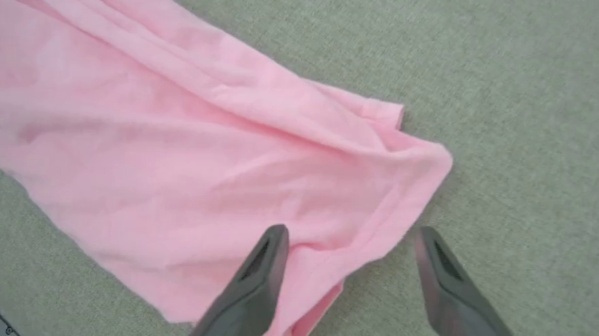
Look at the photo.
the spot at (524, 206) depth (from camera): 169mm
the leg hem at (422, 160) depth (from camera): 165mm
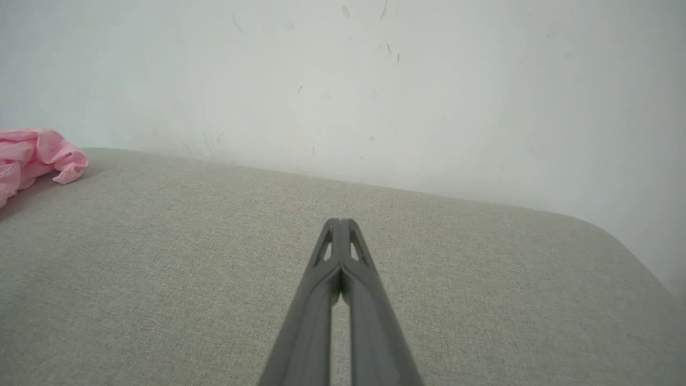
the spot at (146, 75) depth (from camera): 565mm
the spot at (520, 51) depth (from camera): 412mm
